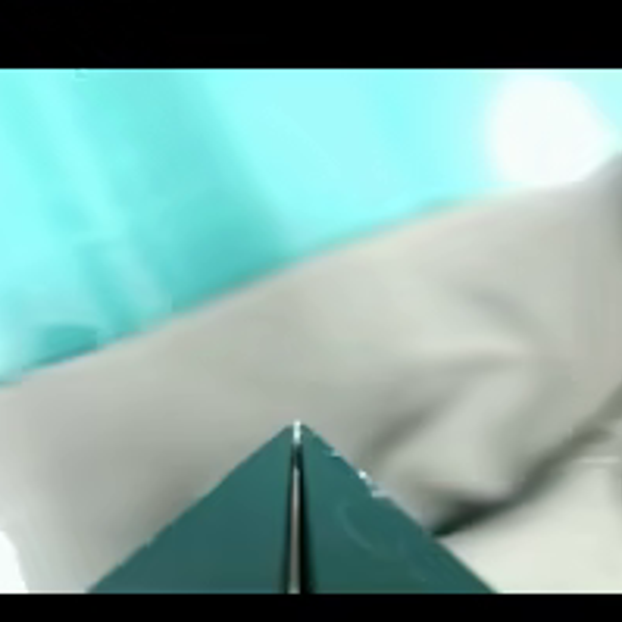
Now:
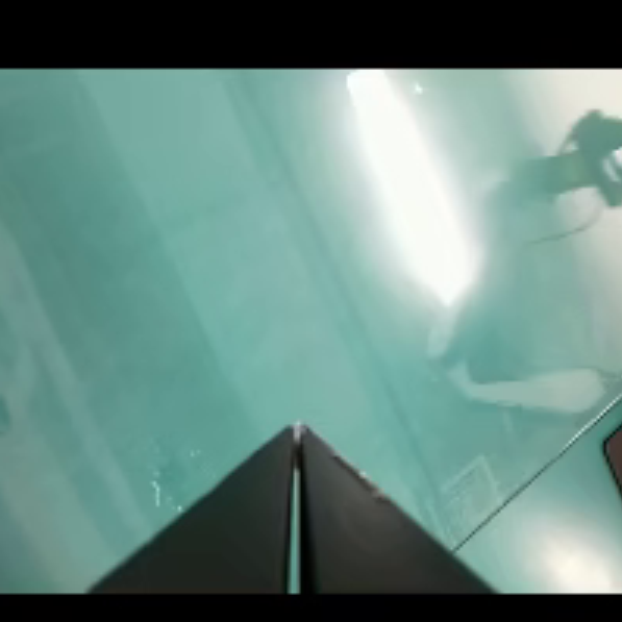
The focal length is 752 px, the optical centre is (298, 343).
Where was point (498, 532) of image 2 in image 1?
out of view
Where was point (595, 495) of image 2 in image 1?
out of view
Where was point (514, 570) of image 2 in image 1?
out of view
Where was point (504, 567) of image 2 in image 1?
out of view
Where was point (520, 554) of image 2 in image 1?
out of view
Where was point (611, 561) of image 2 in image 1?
out of view
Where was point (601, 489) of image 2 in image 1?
out of view
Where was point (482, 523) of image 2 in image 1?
out of view
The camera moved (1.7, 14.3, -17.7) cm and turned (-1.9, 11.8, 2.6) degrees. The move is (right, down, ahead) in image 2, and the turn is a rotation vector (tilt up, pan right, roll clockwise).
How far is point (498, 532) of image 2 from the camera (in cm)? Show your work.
Same point in image 1: out of view, so can't triangulate
Depth by eye ~ 60.4 cm
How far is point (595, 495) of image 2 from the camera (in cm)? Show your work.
Same point in image 1: out of view, so can't triangulate
Depth by eye ~ 66.0 cm
